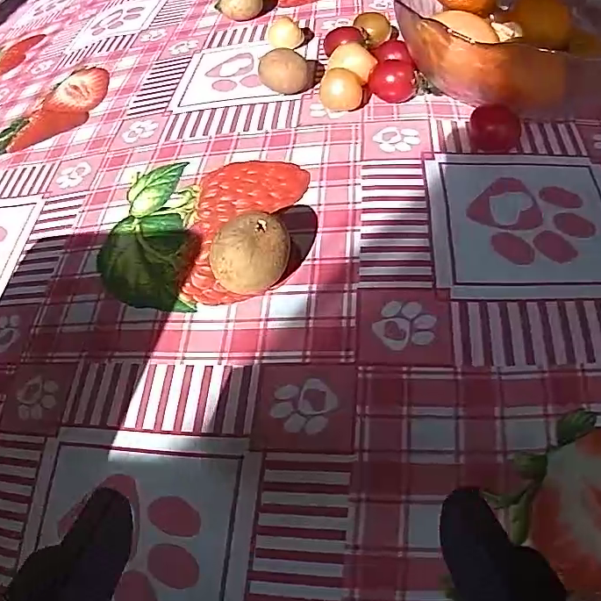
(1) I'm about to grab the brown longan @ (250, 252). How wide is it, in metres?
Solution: 0.03 m.
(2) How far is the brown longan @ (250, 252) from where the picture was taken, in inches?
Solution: 6 in.
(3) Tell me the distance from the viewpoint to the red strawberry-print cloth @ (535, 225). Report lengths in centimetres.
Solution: 17 cm.
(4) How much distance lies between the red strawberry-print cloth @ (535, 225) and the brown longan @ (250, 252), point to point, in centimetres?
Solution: 10 cm.
